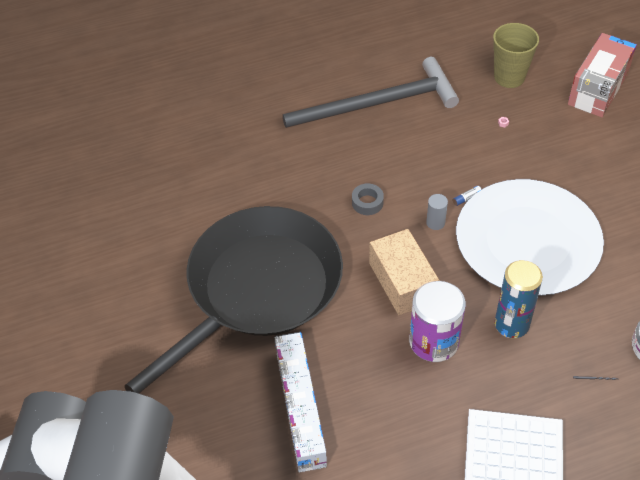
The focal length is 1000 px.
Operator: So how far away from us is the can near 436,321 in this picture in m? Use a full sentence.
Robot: The can near 436,321 sits 1.39 meters from the camera.
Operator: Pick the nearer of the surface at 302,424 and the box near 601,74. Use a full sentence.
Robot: Comparing how far the surface at 302,424 and the box near 601,74 are from the camera, the nearer is the surface at 302,424.
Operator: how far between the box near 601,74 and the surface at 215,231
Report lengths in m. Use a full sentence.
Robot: In the real scene, the box near 601,74 and the surface at 215,231 are separated by 0.72 meters, point to point.
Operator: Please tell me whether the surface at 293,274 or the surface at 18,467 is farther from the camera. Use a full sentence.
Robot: Ranking the surface at 293,274 and the surface at 18,467 by depth, the farther comes out as the surface at 293,274.
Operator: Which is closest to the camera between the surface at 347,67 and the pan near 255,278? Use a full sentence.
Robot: Checking the surface at 347,67 against the pan near 255,278, the one with less depth is the pan near 255,278.
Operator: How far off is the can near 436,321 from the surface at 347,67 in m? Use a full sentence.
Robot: The surface at 347,67 and the can near 436,321 are 0.65 meters apart.
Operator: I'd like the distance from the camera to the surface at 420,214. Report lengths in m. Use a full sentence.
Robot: From where the picture was taken, the surface at 420,214 is about 1.64 meters away.
